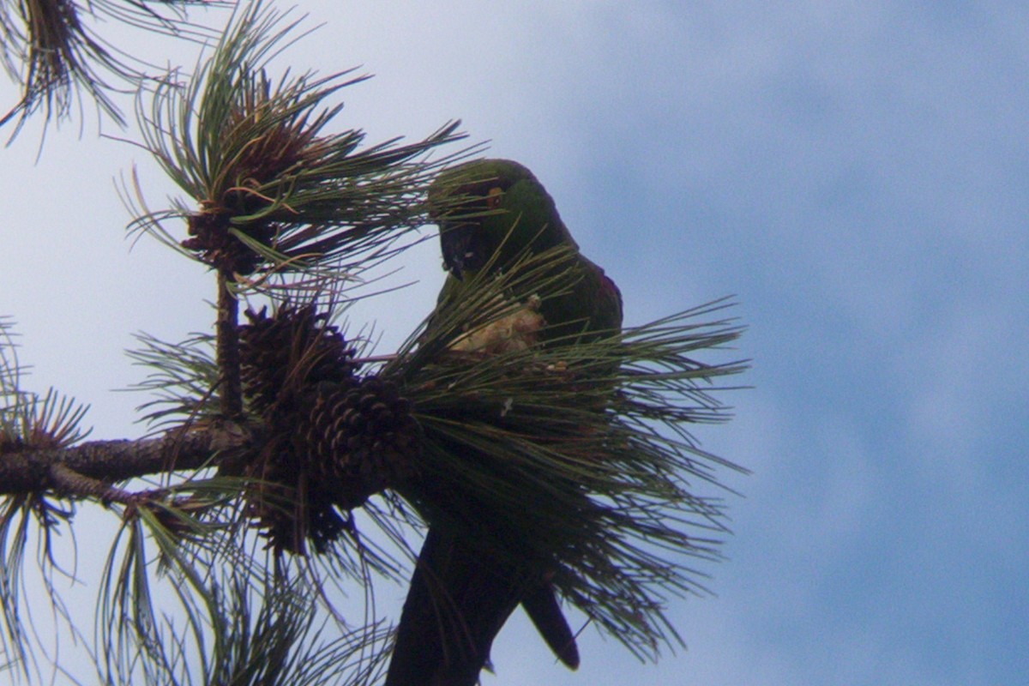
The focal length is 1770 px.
depth reading for the pine cone at (360,438) = 865 mm
measured depth of the spot at pixel (332,400) = 879 mm
the pine cone at (360,438) / the spot at pixel (30,454) distance = 192 mm
measured depth of the spot at pixel (277,102) = 950 mm
the spot at pixel (370,188) distance to camera = 930 mm
the spot at pixel (277,102) ↔ the spot at pixel (370,188) distance = 73 mm
the spot at pixel (30,454) distance to camera = 932 mm
